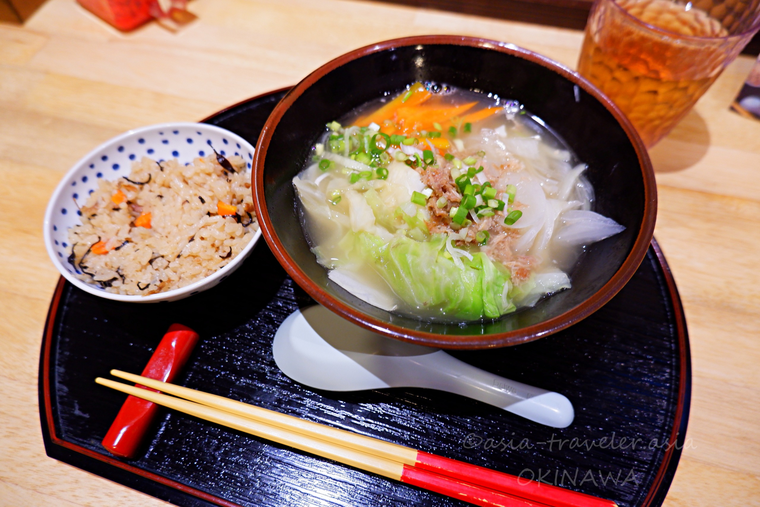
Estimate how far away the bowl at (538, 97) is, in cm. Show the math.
Edge pixels: (252, 192), (655, 192)
Physical size ≈ 20.7 cm
Apparent size = 655 - 252 = 403 px
Focal length ≈ 490 px
Distance from the camera = focal length · physical size / apparent size = 490 · 20.7 / 403 = 25.2 cm
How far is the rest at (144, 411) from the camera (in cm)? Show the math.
Edge pixels: (187, 327), (114, 455)
Physical size ≈ 7.0 cm
Apparent size = √((187 - 114)² + (455 - 327)²) = 147 px
Distance from the camera = focal length · physical size / apparent size = 490 · 7.0 / 147 = 23.3 cm
